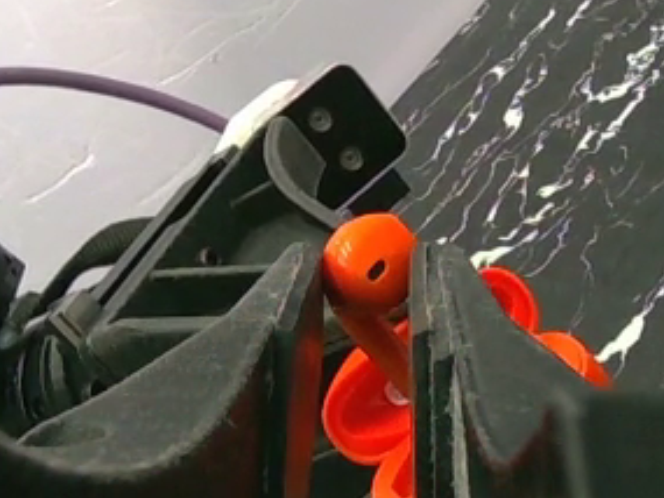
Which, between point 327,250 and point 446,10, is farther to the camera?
point 446,10

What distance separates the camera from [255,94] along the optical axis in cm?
73.0

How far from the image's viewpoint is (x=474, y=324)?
0.343ft

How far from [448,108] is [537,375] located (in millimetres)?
600

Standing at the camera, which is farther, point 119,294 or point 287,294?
point 119,294

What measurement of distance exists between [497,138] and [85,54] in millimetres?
309

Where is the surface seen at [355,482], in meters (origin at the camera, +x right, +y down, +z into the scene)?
(0.006, 0.053, 0.216)

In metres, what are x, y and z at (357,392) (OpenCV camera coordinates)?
(0.005, 0.027, 0.179)

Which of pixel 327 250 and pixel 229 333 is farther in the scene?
pixel 327 250

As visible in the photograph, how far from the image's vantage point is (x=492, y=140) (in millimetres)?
590

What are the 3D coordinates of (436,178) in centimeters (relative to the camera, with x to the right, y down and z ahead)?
(7.1, -4.8, 60.9)

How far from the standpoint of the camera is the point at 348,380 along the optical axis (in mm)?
178

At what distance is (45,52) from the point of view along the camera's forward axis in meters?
0.67

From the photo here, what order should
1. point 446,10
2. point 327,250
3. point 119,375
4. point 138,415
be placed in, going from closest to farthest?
1. point 138,415
2. point 327,250
3. point 119,375
4. point 446,10

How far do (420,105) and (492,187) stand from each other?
0.18m

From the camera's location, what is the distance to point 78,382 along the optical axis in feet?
0.86

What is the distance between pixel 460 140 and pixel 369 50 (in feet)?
0.59

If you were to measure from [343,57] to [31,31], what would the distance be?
0.24 m

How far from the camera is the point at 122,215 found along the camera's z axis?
70.5cm

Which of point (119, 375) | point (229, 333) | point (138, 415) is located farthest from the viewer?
point (119, 375)

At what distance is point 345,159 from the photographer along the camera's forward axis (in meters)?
0.32

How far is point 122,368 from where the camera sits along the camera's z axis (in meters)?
0.21

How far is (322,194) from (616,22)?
1.161 ft
